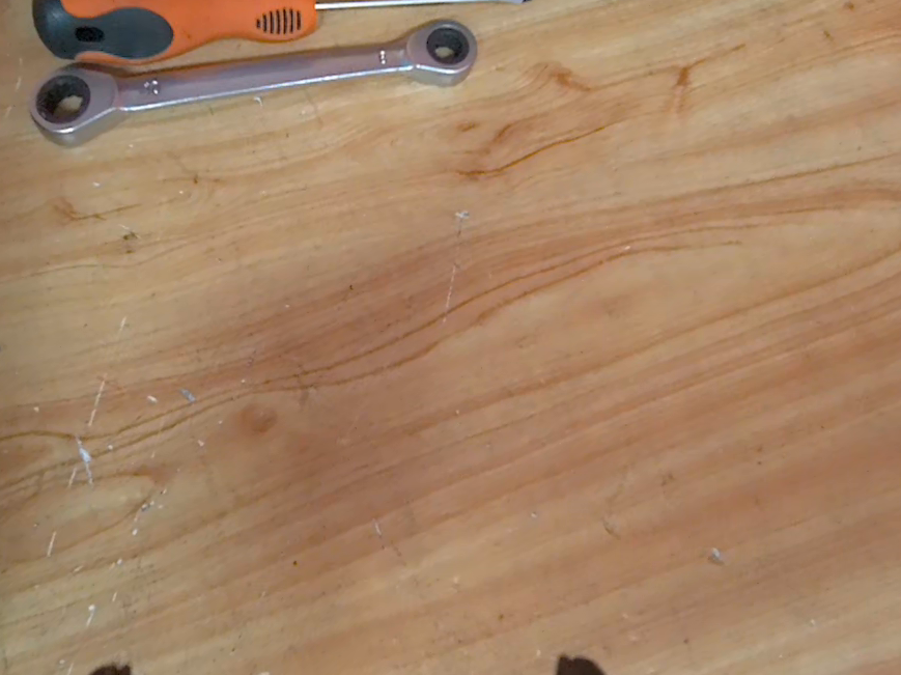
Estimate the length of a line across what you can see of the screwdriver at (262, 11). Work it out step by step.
Physical size ~ 15.7 cm
Opposite edges: (35, 21), (528, 0)
Size in the image = sqrt((528 - 35)**2 + (21 - 0)**2) = 493 px
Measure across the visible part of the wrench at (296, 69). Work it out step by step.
Physical size ~ 14.0 cm
Opposite edges: (30, 111), (476, 41)
Size in the image = sqrt((476 - 30)**2 + (111 - 41)**2) = 451 px
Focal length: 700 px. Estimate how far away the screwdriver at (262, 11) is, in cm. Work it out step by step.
Distance = focal length * physical size / size in the image = 700 * 15.7 / 493 = 22.3 cm
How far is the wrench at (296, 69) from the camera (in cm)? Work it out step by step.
Distance = focal length * physical size / size in the image = 700 * 14.0 / 451 = 21.7 cm
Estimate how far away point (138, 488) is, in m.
0.187
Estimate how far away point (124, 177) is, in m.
0.214
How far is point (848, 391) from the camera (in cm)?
19.9
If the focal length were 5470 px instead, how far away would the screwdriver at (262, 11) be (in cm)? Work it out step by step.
Distance = focal length * physical size / size in the image = 5470 * 15.7 / 493 = 174.2 cm
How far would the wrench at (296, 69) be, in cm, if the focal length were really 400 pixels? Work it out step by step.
Distance = focal length * physical size / size in the image = 400 * 14.0 / 451 = 12.4 cm
